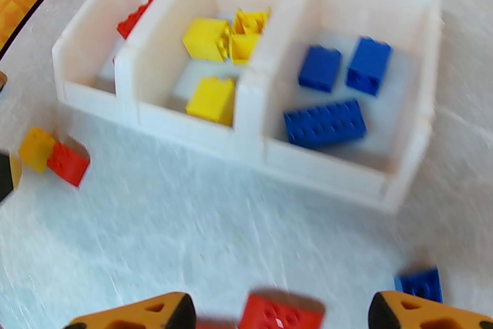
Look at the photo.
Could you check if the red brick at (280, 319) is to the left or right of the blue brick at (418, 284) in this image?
left
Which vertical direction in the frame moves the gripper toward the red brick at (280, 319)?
down
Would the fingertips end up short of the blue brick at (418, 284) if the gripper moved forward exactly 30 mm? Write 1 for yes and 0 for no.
1
